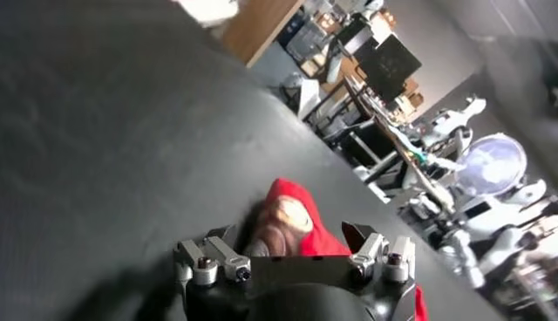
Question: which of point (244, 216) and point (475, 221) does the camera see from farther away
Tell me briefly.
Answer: That's point (475, 221).

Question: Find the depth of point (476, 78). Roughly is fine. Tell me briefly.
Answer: Looks like 6.3 meters.

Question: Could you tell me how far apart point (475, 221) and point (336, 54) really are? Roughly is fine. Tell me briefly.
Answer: Estimated: 2.4 meters.

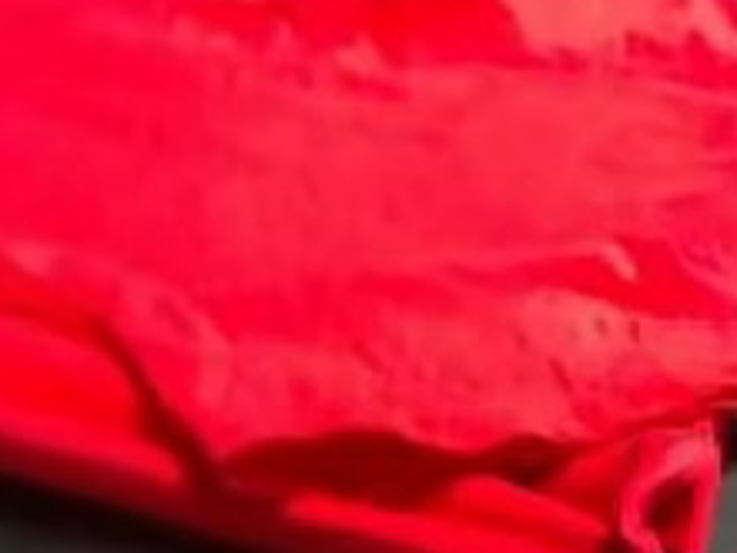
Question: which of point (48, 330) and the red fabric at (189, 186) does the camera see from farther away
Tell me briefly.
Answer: That's the red fabric at (189, 186).

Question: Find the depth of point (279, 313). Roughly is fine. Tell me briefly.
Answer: Looks like 0.3 meters.

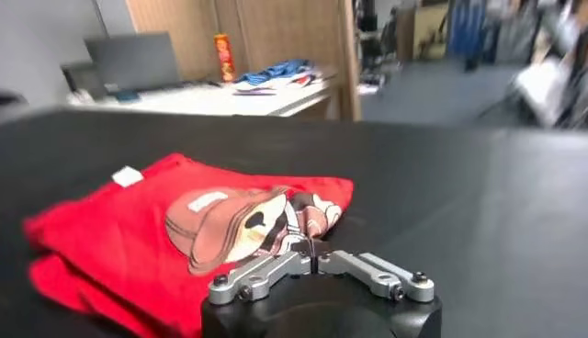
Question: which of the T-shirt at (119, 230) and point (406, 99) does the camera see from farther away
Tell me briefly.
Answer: That's point (406, 99).

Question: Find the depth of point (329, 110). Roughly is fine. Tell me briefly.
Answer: Looks like 1.2 meters.

